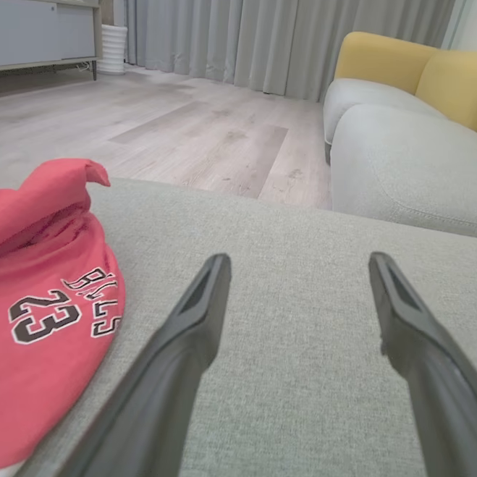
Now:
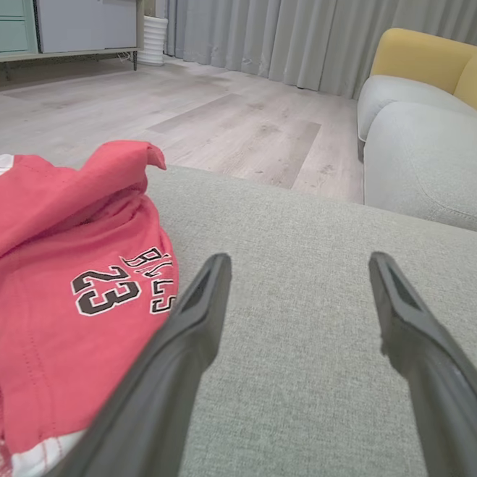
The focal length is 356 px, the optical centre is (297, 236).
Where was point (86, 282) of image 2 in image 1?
[23, 309]
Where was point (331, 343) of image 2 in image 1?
[281, 353]
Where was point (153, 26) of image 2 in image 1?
[111, 35]
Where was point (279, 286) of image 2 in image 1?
[231, 299]
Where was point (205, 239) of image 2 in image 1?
[156, 255]
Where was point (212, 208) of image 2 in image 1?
[165, 222]
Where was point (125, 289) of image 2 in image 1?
[64, 314]
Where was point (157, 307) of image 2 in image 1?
[99, 330]
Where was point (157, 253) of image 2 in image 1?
[101, 273]
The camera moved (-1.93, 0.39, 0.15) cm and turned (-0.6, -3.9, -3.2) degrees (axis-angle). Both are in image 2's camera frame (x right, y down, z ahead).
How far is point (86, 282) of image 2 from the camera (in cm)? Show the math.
Same point in image 1: (23, 309)
Lens distortion: too large to triangulate
Depth by eye: about 19.8 cm
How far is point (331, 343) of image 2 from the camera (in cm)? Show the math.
Same point in image 1: (281, 353)
Lens distortion: small
With the camera's turn undone = (281, 353) rotated by (0.6, 3.9, 3.2) degrees = (299, 348)
Parallax in x = 299 - 331 = -32 px
Pixels from centre = 299 - 297 = 2 px
Depth = (focal length * move right - pixels from centre * move ahead) / parallax = (356 * (-1.93) - 2 * 0.15) / (-32) = (-687.08 - 0.3) / (-32) = -687.38 / (-32) = 21.5 cm
